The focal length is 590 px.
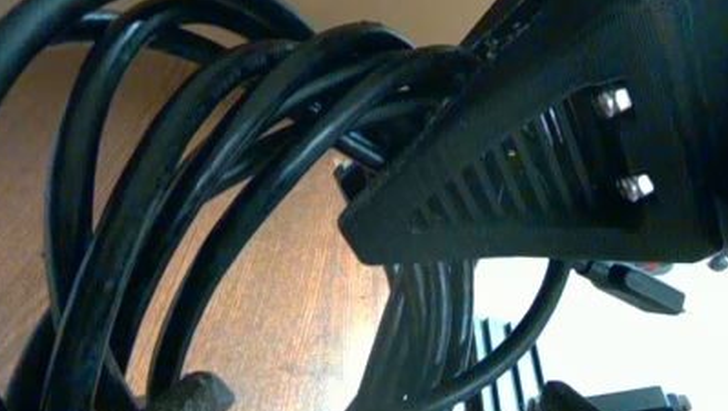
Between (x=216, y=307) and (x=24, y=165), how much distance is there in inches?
9.56

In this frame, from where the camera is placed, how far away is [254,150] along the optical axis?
0.110 m

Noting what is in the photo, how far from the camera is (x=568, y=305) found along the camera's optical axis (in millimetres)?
550

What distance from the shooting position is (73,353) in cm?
9.0

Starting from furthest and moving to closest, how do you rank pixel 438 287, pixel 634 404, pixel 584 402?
pixel 634 404
pixel 438 287
pixel 584 402

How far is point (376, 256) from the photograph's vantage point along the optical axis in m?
0.135

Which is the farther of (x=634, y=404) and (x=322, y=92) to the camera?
(x=634, y=404)

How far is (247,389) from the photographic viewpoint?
0.427 metres

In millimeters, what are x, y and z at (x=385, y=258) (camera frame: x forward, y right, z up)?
(135, 5, -12)

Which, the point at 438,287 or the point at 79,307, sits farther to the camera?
the point at 438,287

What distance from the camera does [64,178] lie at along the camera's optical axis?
9.6 cm

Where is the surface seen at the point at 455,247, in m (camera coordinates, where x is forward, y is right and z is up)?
(0.131, 0.020, -0.009)

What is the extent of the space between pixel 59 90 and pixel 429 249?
646mm

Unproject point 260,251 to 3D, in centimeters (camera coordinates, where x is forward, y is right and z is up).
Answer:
(53.4, -9.2, -4.1)

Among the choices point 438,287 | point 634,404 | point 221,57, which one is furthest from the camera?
point 634,404

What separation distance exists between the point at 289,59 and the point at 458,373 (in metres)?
0.084

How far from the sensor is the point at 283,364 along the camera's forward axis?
44.9cm

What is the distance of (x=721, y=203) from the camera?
11.1cm

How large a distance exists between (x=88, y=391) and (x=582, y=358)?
483mm

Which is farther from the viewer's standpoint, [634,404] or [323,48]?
[634,404]

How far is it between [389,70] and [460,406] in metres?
0.391

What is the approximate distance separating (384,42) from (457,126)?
21 millimetres

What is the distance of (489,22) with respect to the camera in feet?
0.424
